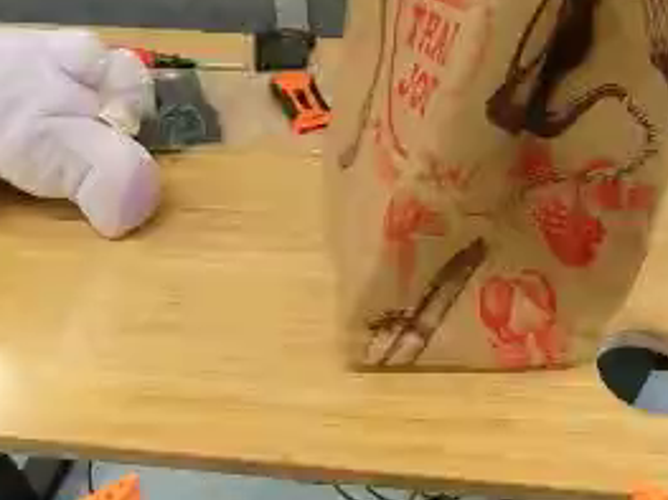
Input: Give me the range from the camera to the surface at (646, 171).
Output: 12.5 inches
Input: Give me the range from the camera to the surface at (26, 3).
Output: 36.2 inches
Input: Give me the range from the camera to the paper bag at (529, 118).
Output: 12.5 inches
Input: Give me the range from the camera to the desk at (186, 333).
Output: 18.1 inches
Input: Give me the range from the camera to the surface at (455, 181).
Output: 13.1 inches
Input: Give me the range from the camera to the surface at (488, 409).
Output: 15.4 inches
